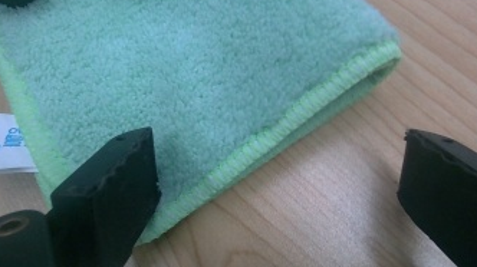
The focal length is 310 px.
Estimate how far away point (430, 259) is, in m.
0.096
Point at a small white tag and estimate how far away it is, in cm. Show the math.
Location: (3, 152)
Endpoints: (5, 114), (5, 172)
Size in pixels = 172 − 114 = 58 px
Physical size ≈ 1.8 cm
Depth = focal length × physical size ÷ size in pixels = 310 × 1.8 ÷ 58 = 9.6 cm
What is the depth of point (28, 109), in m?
0.099
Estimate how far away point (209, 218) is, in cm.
10.4
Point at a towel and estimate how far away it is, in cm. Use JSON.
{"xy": [219, 49], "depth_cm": 10.2}
